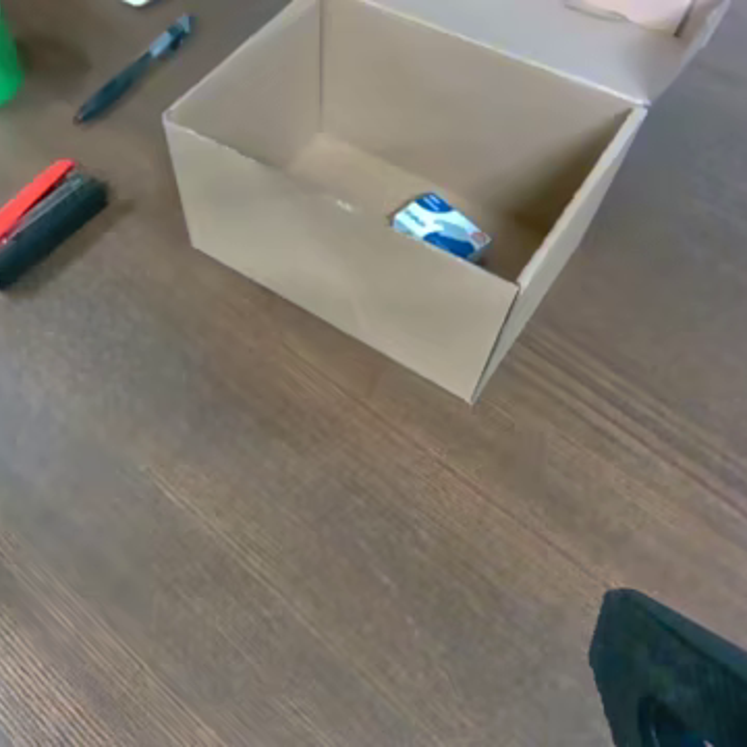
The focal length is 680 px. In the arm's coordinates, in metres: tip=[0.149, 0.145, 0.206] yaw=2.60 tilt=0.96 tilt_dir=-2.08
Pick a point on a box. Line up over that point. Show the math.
Box: pixel (391, 100)
Spot straight below the gripper: (299, 717)
Gap right in the picture ≈ 0.058 m
Gap up in the picture ≈ 0.332 m
Picture right, in the arm's axes = (cos(yaw), sin(yaw)) = (cos(2.60), sin(2.60)) = (-0.857, 0.516)
Picture up, in the arm's axes = (-sin(yaw), cos(yaw)) = (-0.516, -0.857)
Move = gap right × picture right + gap up × picture up = 0.058 × (-0.857, 0.516) + 0.332 × (-0.516, -0.857) = (-0.221, -0.255) m
Target = tip + move = (0.149, 0.145) + (-0.221, -0.255) = (-0.072, -0.110) m
Distance to move = √((-0.221)² + (-0.255)²) = 0.337 m
Already lined up (within 0.02 m)? 0.337 ≥ 0.02, so no
